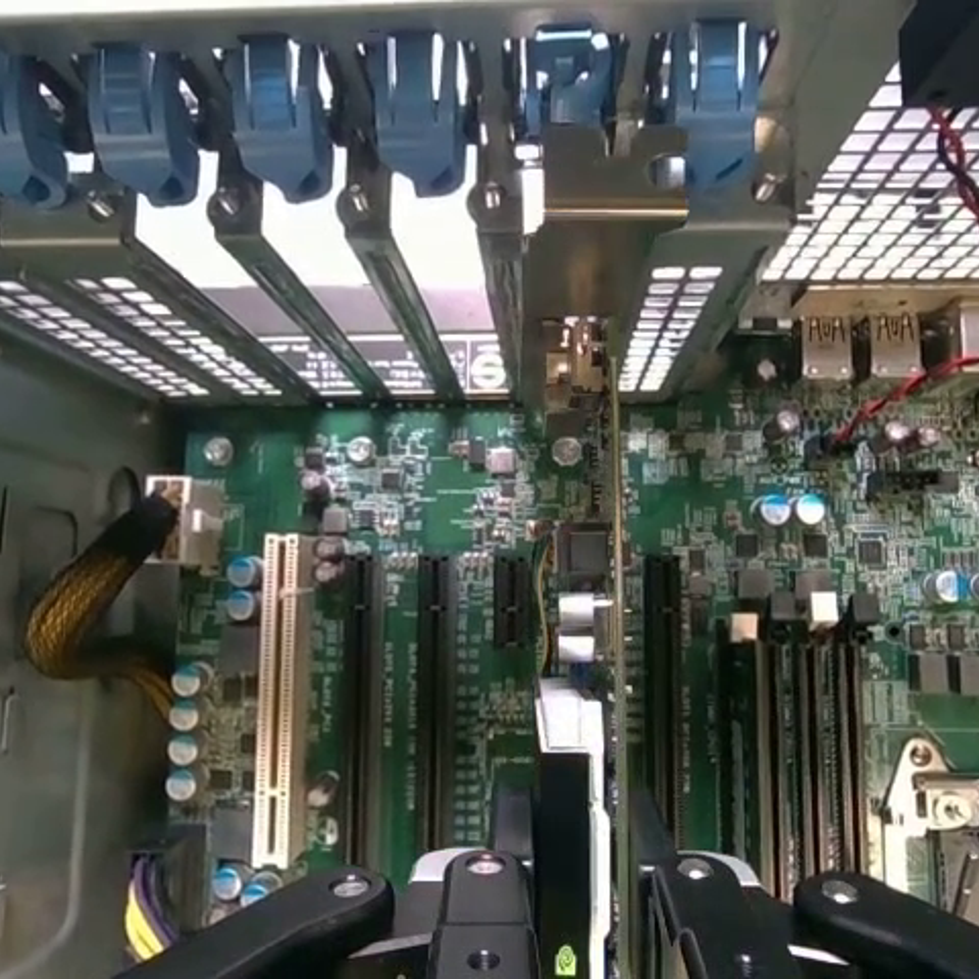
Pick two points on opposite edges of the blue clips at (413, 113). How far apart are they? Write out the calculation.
Actual size ≈ 1.1 cm
Edges: (376, 117), (460, 110)
Apparent size = √((460 − 376)² + (117 − 110)²) = 84 px
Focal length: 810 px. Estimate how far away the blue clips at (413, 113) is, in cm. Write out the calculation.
Distance = focal length × actual size ÷ apparent size = 810 × 1.1 ÷ 84 = 10.6 cm
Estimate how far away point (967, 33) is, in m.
0.088
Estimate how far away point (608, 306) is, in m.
0.148
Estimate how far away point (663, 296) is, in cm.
14.7
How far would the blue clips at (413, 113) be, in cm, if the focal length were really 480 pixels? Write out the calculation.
Distance = focal length × actual size ÷ apparent size = 480 × 1.1 ÷ 84 = 6.3 cm
